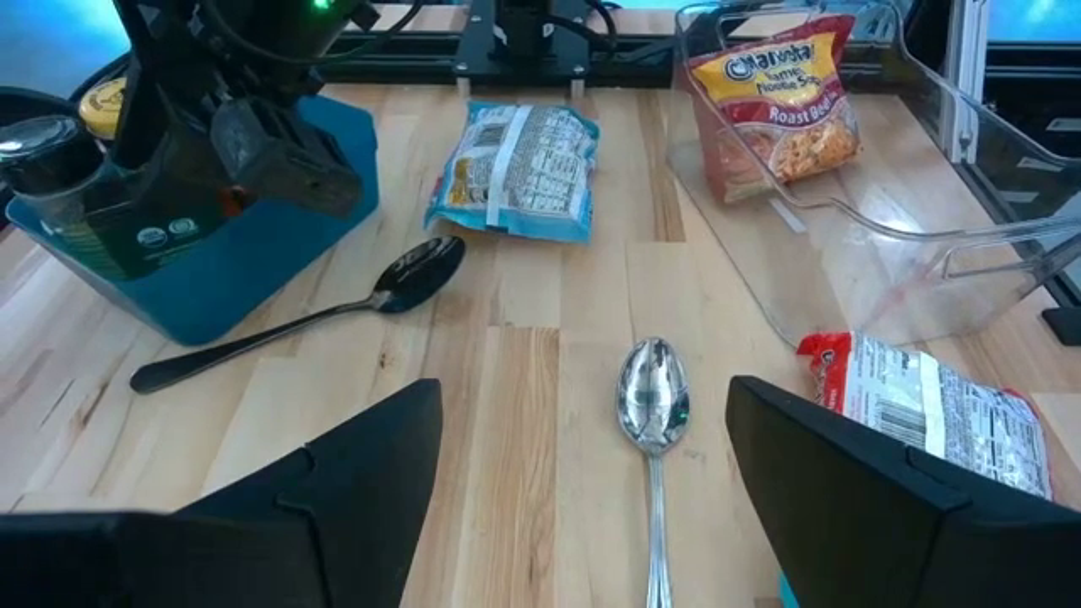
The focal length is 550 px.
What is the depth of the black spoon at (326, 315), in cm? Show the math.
Actual size ≈ 19.2 cm
Edges: (152, 393), (464, 254)
Size in the image = √((464 − 152)² + (393 − 254)²) = 342 px
Distance = focal length × actual size / size in the image = 550 × 19.2 / 342 = 30.9 cm
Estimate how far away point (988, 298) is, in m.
0.299
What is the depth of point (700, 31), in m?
0.405
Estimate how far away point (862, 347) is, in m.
0.281
